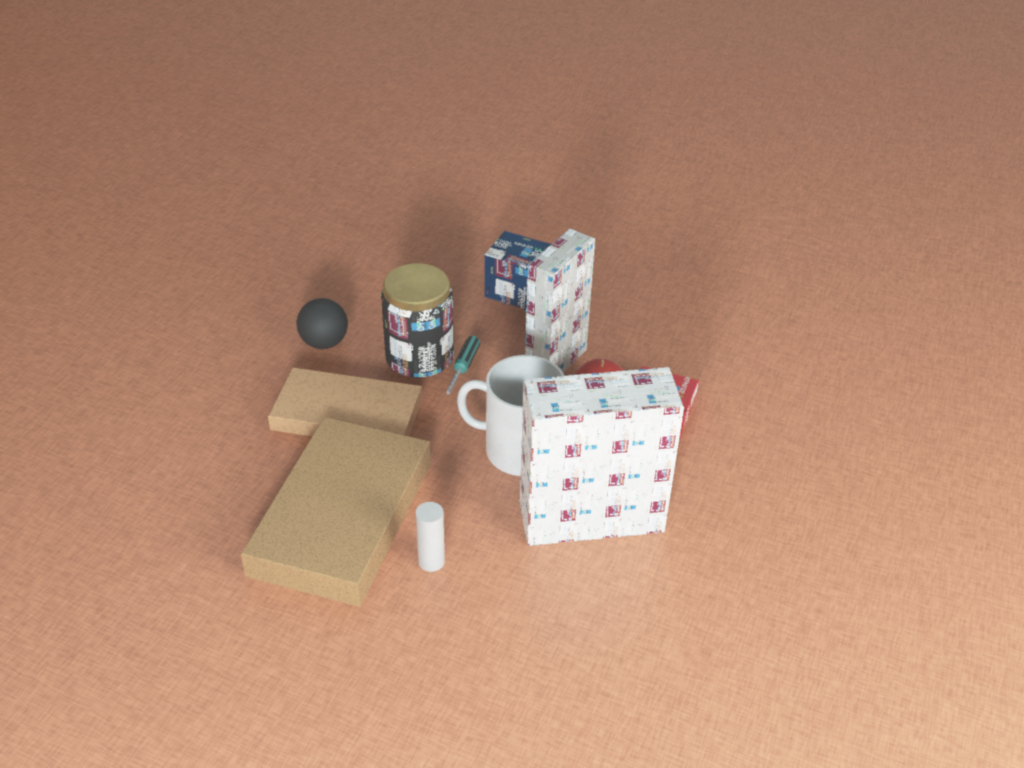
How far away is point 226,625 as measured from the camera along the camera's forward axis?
126.0cm

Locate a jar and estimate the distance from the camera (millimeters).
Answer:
(417, 320), 1480 millimeters

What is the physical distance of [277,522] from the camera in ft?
4.310

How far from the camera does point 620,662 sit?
123.5 centimetres

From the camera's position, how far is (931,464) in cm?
145.2

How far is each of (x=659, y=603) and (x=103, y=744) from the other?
0.575 m

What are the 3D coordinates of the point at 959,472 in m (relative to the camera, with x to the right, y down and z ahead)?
(0.534, 0.106, 1.443)

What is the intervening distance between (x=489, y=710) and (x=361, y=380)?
48.5 cm

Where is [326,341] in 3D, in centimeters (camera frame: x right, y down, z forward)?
(-23.8, -5.5, 155.3)

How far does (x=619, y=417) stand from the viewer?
123.1cm

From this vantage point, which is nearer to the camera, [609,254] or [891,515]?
[891,515]

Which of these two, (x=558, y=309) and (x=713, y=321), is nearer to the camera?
(x=558, y=309)

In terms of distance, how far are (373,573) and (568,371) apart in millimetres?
409

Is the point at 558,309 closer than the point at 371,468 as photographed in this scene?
No

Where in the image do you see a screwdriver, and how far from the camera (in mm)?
[464,358], 1552 mm

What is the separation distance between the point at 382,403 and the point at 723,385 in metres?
0.436

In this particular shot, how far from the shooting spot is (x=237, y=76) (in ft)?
6.976

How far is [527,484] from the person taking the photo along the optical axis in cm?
130.3

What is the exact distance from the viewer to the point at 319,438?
1.410 meters
